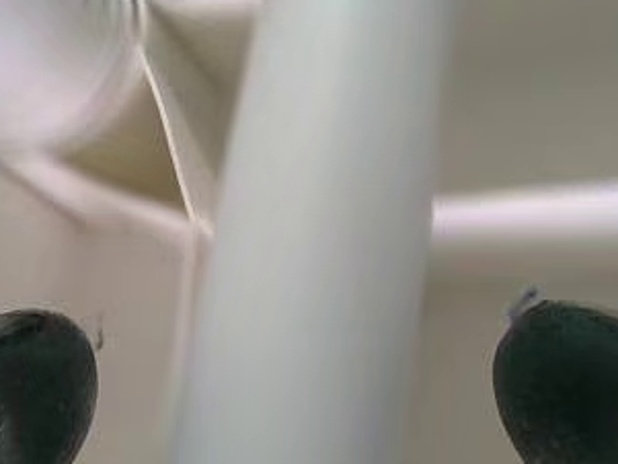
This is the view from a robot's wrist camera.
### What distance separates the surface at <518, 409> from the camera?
98 millimeters

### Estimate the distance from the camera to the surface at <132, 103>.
179 millimeters

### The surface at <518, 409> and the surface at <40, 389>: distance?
54 millimeters

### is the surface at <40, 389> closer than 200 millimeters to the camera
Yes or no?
yes

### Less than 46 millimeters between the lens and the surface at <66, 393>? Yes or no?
no

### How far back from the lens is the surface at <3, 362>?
77 millimeters

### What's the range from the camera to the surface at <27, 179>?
194 millimeters

